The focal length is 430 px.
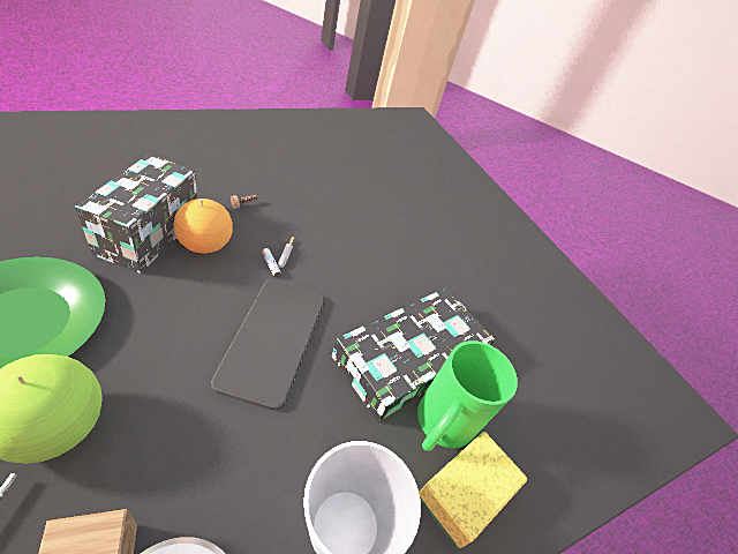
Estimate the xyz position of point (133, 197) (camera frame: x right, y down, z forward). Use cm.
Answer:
(-26.4, -8.9, 48.2)

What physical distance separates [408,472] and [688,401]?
438 millimetres

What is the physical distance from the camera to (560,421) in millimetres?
490

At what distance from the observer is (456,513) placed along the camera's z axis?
0.366m

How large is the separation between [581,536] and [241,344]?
0.385 metres

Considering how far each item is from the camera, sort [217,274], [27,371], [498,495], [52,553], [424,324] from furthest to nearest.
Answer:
[217,274], [424,324], [498,495], [27,371], [52,553]

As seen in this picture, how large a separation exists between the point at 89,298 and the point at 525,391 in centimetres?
49.7

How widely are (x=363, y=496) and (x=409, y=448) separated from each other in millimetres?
70

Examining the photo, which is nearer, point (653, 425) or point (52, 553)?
point (52, 553)

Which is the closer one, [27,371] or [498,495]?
[27,371]

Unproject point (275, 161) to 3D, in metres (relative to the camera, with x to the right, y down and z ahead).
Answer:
(-0.157, -0.193, 0.716)

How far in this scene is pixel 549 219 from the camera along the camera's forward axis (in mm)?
1895

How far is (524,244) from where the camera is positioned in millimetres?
707

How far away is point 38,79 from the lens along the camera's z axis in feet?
5.884

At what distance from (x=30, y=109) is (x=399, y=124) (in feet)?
5.201

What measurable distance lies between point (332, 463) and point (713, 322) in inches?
73.95

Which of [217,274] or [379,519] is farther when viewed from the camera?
[217,274]

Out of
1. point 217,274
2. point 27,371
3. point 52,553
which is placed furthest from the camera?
point 217,274

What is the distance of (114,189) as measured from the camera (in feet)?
1.588

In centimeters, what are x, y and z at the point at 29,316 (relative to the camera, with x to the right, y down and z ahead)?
(-34.5, 4.0, 43.6)

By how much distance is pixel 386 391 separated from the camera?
0.427 m

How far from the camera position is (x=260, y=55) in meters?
2.406

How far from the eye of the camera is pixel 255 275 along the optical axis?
541 mm
